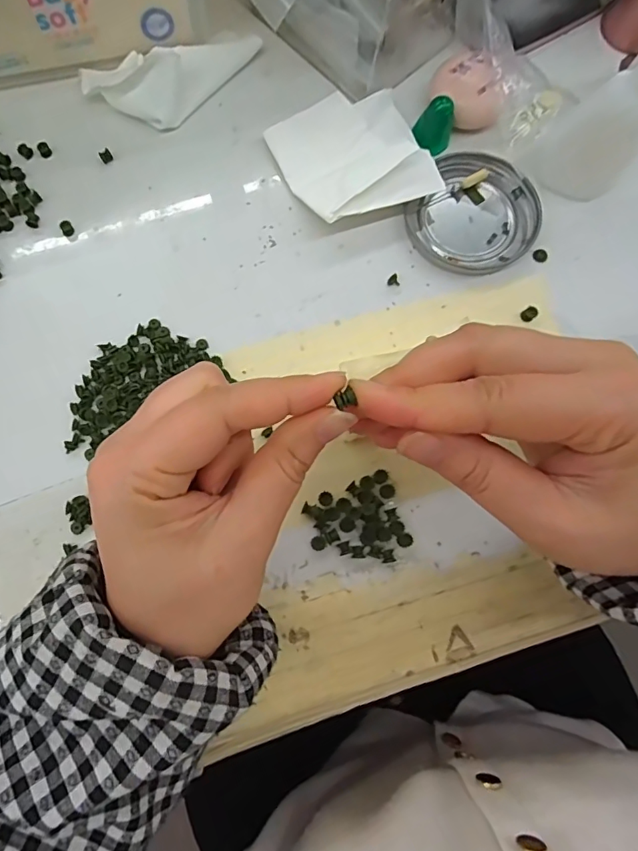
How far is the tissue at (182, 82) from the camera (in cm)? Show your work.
Opposite edges: (79, 73), (260, 49)
Actual size ~ 11.7 cm
Size in pixels = sqrt((260 - 79)**2 + (73 - 49)**2) = 183 px
Focal length ~ 490 px
Distance from the camera = focal length * actual size / size in pixels = 490 * 11.7 / 183 = 31.3 cm
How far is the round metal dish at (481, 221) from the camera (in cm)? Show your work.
Opposite edges: (404, 214), (542, 214)
Actual size ~ 8.4 cm
Size in pixels = 542 - 404 = 138 px
Distance from the camera = focal length * actual size / size in pixels = 490 * 8.4 / 138 = 29.8 cm
